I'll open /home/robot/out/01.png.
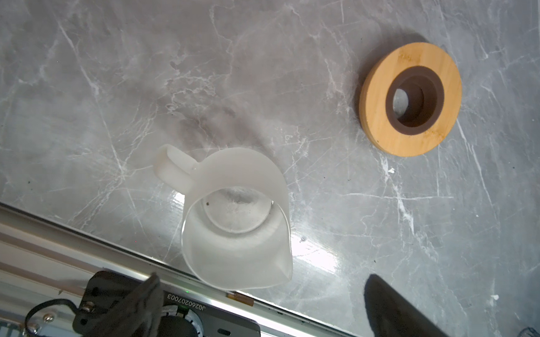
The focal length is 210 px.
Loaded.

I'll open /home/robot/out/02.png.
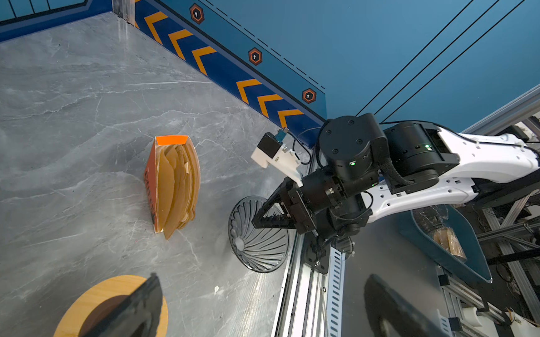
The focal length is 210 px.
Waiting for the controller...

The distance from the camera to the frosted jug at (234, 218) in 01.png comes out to 23.1 cm.
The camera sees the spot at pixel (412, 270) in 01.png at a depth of 27.6 cm.
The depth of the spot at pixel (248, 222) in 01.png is 23.3 cm.
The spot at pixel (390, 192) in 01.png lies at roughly 25.1 cm from the camera.
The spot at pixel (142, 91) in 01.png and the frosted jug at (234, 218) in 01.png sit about 15.0 cm from each other.
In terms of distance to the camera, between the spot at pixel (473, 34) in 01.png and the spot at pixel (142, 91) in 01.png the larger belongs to the spot at pixel (473, 34) in 01.png.
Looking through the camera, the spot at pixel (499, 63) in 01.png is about 24.2 cm away.
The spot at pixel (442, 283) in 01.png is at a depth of 28.7 cm.
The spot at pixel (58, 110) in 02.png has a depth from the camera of 38.4 cm.
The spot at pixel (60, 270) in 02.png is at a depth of 28.3 cm.
